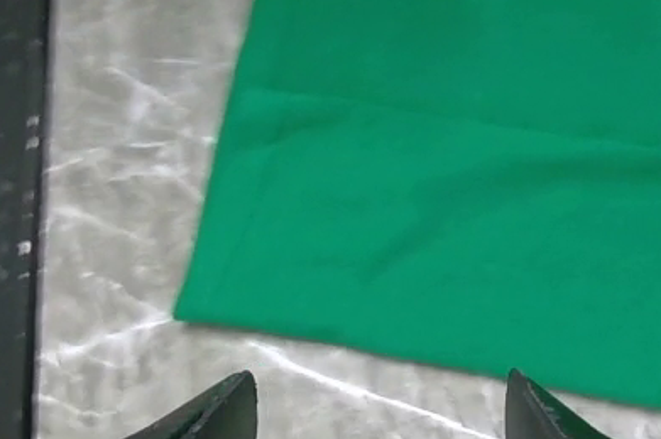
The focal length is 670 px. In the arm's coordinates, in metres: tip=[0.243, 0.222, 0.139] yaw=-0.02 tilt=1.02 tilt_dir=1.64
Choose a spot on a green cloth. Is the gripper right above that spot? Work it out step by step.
Green cloth: pixel (602, 159)
Going straight down, the gripper lands at: (438, 396)
Error right in the image ≈ 0.069 m
Error up in the image ≈ 0.095 m
Image right, in the arm's axes = (cos(yaw), sin(yaw)) = (cos(-0.02), sin(-0.02)) = (1.000, -0.020)
Image up, in the arm's axes = (-sin(yaw), cos(yaw)) = (0.020, 1.000)
Move = error right · image right + error up · image up = 0.069 · (1.000, -0.020) + 0.095 · (0.020, 1.000) = (0.071, 0.094) m
Target = tip + move = (0.243, 0.222) + (0.071, 0.094) = (0.314, 0.316) m
Length of the move = √(0.071² + 0.094²) = 0.118 m
Lined up (within 0.02 m)? 0.118 ≥ 0.02, so no
